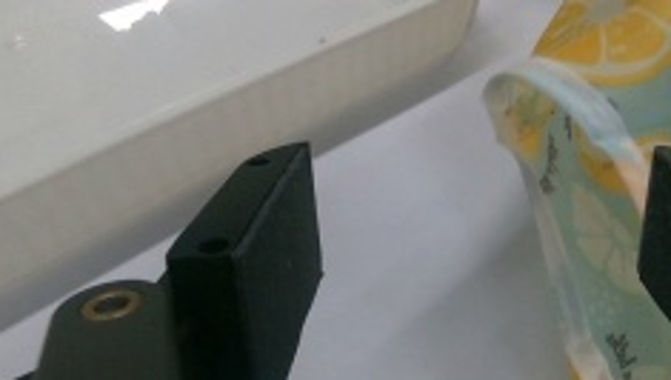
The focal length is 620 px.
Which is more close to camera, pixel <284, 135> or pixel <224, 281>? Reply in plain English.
Pixel <224, 281> is closer.
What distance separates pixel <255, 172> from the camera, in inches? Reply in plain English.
4.0 inches.
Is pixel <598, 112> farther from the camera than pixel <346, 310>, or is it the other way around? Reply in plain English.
The more distant is pixel <346, 310>.
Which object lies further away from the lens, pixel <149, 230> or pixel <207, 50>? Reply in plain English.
pixel <207, 50>
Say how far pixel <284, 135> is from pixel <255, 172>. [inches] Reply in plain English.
roughly 5.0 inches
